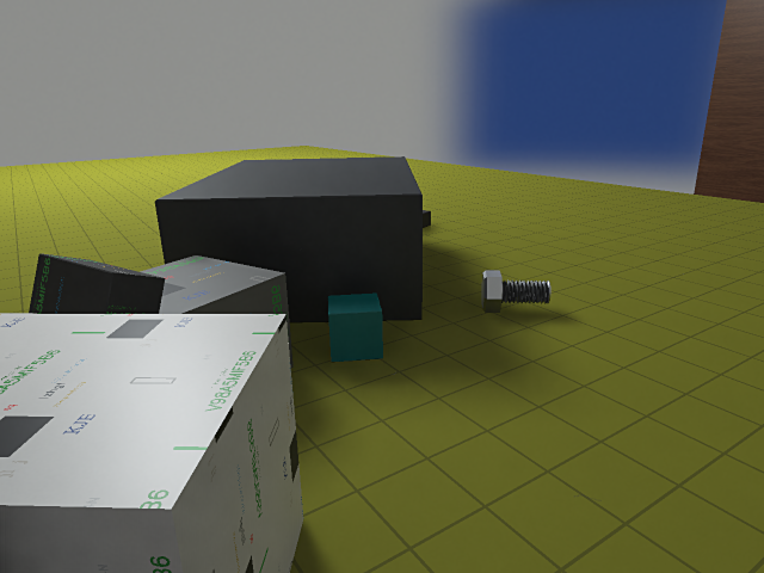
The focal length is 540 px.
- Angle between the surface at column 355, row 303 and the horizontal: 0 deg
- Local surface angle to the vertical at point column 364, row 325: 0 deg
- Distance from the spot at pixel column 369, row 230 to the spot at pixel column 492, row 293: 9.0 cm
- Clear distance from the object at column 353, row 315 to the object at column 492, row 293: 7.6 cm
